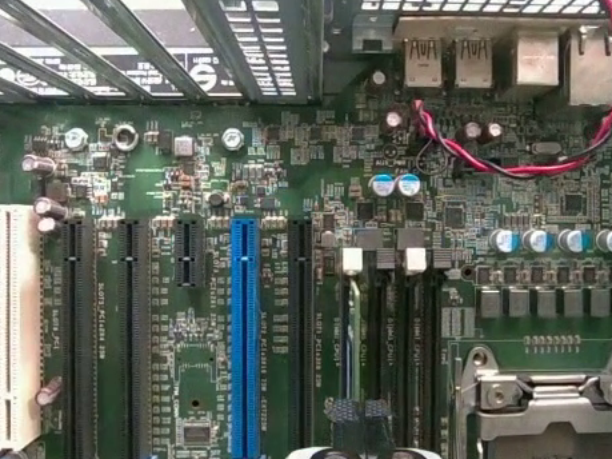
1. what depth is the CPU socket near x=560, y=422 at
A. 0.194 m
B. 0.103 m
A. 0.194 m
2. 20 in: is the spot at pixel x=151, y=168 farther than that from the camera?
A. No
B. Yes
A. No
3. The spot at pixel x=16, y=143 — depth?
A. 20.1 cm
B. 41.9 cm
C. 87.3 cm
A. 20.1 cm
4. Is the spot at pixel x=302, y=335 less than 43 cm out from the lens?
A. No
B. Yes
B. Yes
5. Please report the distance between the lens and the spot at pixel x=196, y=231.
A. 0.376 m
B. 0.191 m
B. 0.191 m
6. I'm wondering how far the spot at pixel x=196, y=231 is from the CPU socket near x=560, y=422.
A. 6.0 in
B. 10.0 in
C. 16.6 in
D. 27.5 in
A. 6.0 in
